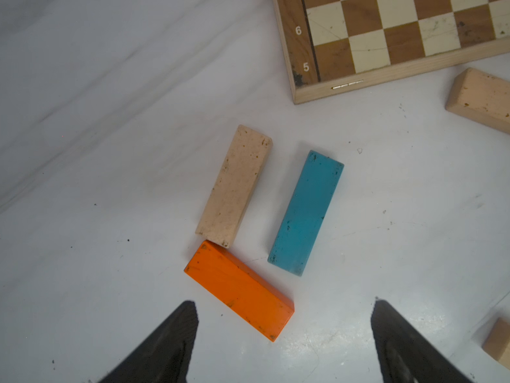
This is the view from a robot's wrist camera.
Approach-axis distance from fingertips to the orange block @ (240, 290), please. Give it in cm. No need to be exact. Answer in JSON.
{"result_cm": 6}
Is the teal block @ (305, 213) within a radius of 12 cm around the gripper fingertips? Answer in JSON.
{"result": true}
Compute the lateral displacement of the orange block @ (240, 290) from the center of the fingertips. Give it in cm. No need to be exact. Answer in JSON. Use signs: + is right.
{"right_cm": -4}
